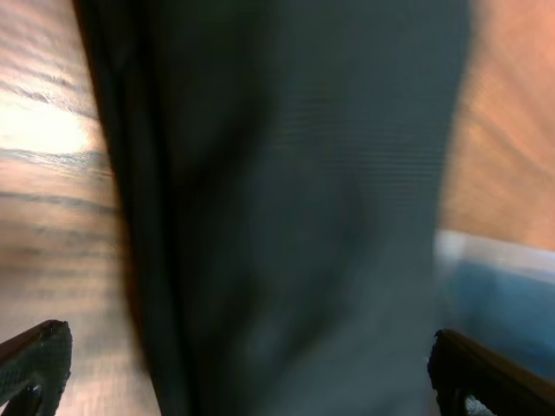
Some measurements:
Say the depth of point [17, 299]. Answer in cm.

The depth is 10.5 cm.

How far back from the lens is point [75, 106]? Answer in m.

I'd estimate 0.104 m.

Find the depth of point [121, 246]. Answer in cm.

It's roughly 12.3 cm from the lens.

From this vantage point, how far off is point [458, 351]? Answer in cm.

8.6 cm, roughly.

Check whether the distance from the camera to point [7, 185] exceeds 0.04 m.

yes

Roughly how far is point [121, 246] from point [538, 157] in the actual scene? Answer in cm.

Best guess: 41.8 cm.

